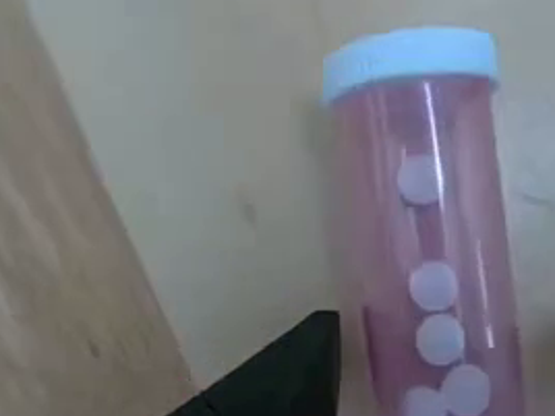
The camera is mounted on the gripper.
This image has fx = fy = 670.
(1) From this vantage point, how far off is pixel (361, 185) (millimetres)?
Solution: Pixel (361, 185) sits about 101 millimetres away.
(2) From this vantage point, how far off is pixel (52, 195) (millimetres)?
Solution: Pixel (52, 195) sits about 110 millimetres away.
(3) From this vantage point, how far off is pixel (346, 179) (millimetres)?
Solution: Pixel (346, 179) sits about 105 millimetres away.
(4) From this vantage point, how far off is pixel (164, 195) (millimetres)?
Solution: Pixel (164, 195) sits about 109 millimetres away.
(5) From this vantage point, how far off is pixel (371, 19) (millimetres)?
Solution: Pixel (371, 19) sits about 110 millimetres away.
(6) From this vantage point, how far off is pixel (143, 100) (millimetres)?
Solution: Pixel (143, 100) sits about 111 millimetres away.
